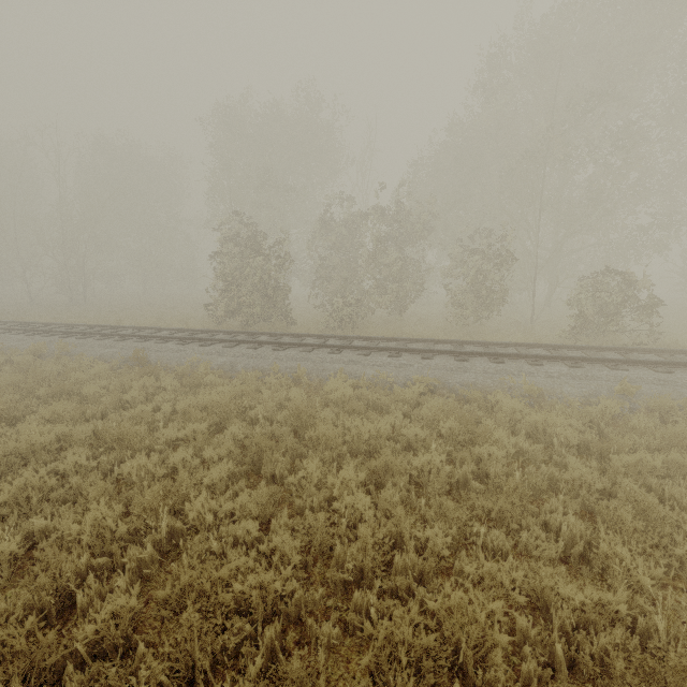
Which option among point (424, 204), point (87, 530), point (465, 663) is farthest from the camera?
point (424, 204)

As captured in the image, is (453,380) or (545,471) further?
(453,380)

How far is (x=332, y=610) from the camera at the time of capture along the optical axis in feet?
11.7

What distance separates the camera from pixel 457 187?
944 inches

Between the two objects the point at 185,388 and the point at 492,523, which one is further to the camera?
the point at 185,388

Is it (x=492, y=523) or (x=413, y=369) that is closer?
(x=492, y=523)

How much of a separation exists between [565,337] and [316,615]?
14201 millimetres

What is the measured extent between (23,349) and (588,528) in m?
18.0

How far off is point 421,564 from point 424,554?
23 cm

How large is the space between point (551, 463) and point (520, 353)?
4695 mm

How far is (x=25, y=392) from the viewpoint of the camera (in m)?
9.09

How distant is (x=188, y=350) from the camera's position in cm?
1224

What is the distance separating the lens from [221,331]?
570 inches

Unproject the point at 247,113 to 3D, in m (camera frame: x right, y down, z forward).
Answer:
(-7.68, -18.40, 27.45)

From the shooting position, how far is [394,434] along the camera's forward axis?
677cm

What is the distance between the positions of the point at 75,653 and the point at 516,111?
83.5 feet

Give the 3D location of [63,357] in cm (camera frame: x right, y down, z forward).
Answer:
(-961, 50, 1180)

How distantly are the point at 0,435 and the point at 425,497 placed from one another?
309 inches

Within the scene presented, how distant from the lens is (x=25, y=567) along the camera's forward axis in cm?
413

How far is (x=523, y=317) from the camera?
691 inches

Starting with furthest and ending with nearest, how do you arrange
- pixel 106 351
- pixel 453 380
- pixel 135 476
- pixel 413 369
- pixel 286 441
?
pixel 106 351 → pixel 413 369 → pixel 453 380 → pixel 286 441 → pixel 135 476

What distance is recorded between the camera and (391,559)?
418cm

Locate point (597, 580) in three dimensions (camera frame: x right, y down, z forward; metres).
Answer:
(2.84, 2.65, 3.85)
